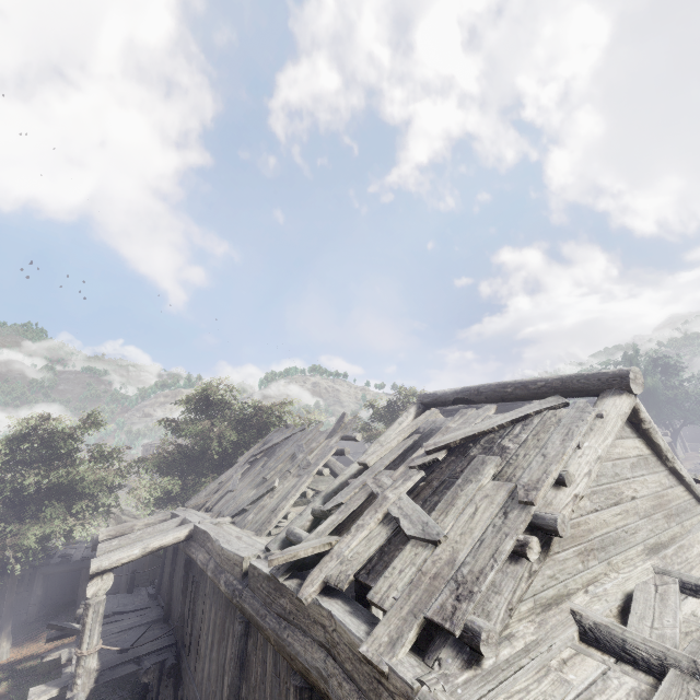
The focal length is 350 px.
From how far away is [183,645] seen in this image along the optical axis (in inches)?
358

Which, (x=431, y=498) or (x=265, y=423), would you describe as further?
(x=265, y=423)

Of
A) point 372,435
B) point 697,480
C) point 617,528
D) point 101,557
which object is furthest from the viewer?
point 372,435

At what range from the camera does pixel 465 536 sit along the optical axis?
399 centimetres

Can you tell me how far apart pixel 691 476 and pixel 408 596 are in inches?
273

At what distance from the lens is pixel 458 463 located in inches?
222

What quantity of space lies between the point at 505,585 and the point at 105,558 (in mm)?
9804

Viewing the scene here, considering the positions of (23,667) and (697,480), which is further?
(23,667)

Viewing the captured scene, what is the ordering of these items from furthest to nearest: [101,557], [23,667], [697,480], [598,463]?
[23,667]
[101,557]
[697,480]
[598,463]

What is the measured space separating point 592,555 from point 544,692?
2125mm

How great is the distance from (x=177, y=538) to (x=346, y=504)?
21.3 feet

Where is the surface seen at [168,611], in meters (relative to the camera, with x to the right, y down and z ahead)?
(-5.73, 8.29, 11.07)

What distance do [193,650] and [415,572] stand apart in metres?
7.73

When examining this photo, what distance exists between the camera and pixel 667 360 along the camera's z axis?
125 feet

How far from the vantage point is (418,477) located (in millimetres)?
5652

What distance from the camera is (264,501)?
10266 millimetres

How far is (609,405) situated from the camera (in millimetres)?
5312

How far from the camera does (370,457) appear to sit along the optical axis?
7.25 metres

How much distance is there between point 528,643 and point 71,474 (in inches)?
788

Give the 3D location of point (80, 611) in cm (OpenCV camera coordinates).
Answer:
(-977, 950, 1269)

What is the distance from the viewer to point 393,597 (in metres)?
3.68

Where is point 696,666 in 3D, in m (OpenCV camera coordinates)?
(2.99, 2.74, 3.02)
